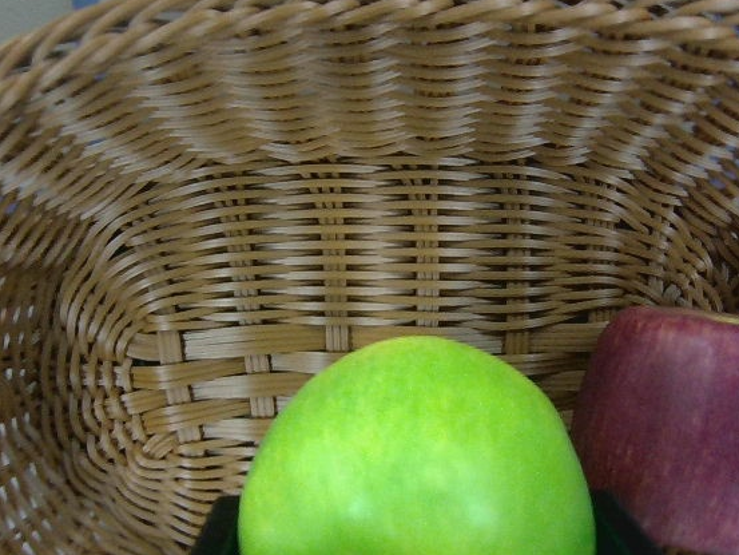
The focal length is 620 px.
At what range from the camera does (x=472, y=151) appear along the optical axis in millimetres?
226

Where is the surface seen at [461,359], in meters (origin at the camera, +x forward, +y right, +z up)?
(0.149, 0.022, -0.020)

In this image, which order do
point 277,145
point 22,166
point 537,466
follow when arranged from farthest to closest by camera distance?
point 277,145 → point 22,166 → point 537,466

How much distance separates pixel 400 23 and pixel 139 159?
9.9 centimetres

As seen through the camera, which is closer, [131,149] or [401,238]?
[131,149]

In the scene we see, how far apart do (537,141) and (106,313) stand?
0.555 feet

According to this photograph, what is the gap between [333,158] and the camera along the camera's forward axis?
0.227 m

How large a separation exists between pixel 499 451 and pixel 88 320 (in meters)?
0.165

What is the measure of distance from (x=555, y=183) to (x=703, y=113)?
5.3 cm

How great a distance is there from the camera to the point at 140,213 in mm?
225

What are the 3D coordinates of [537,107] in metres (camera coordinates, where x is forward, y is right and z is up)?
(0.206, 0.055, 0.056)

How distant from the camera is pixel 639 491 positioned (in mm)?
177

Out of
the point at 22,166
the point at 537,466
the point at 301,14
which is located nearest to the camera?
the point at 537,466

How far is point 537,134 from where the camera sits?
0.218 m

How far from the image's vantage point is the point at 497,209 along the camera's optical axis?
0.230 meters

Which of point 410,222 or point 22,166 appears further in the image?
point 410,222

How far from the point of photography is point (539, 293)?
0.231m

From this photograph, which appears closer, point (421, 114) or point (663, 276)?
point (421, 114)

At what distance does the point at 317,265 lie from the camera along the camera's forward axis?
0.229 metres

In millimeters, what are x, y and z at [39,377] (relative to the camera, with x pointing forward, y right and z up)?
(232, -124, -38)

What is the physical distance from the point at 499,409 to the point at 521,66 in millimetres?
108

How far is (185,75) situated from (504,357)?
146 millimetres

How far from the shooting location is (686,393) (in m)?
0.173
